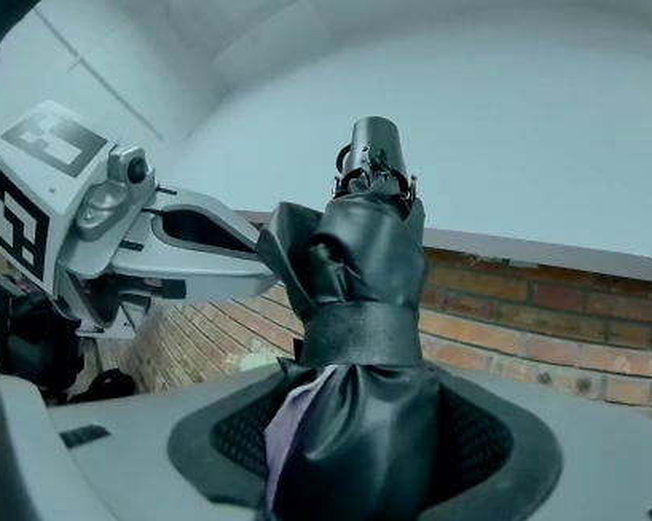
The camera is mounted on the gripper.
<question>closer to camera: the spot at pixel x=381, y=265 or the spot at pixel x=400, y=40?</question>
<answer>The spot at pixel x=381, y=265</answer>
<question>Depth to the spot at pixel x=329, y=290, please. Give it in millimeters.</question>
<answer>90 millimeters</answer>
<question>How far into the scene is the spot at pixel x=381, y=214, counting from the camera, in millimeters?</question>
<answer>97 millimeters</answer>
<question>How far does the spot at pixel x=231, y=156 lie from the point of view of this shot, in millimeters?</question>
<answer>1240 millimeters</answer>
